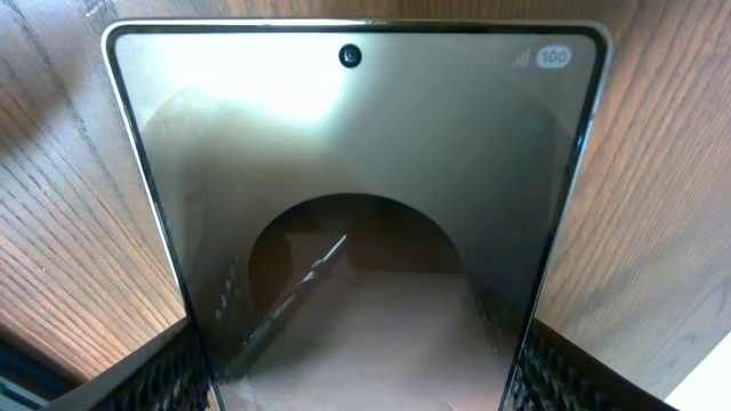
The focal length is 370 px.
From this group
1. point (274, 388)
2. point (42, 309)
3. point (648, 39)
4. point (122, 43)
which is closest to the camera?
point (122, 43)

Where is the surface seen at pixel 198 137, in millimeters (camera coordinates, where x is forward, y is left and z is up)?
(65, 30, 12)

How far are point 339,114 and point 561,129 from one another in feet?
0.12

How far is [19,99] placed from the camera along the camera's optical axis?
0.494ft

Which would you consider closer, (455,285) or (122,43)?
(122,43)

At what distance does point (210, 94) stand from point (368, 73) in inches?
1.04

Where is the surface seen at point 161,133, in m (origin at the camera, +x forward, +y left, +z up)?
(0.065, 0.036, 0.013)

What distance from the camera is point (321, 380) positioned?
94 millimetres

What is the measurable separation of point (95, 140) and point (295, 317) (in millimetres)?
147

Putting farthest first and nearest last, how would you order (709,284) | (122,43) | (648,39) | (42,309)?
(709,284), (42,309), (648,39), (122,43)

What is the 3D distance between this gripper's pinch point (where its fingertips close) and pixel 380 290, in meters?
0.02

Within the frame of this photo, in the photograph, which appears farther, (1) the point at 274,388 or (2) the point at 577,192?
(2) the point at 577,192

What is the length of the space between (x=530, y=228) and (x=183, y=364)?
8.1 cm

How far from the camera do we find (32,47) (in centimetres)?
14.0

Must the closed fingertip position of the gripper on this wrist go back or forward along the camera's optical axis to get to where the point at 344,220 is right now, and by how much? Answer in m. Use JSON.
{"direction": "back", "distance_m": 0.023}

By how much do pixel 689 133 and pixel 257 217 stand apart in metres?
0.31

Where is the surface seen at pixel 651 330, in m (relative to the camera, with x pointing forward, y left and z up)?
(0.480, -0.371, -0.163)

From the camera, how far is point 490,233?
0.239 feet

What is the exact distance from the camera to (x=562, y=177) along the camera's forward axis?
6.6cm

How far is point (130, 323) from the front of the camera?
24.7cm

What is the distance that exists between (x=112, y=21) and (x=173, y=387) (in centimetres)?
13.8

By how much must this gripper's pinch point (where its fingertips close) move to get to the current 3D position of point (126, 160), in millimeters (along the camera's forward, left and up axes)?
(81, 115, 56)

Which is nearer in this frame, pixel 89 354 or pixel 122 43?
pixel 122 43

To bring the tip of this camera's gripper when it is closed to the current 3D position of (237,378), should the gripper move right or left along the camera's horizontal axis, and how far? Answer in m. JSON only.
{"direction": "left", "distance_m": 0.034}

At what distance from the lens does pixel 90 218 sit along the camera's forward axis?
0.19 meters

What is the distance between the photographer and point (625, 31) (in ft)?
0.63

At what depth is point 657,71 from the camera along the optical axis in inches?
8.43
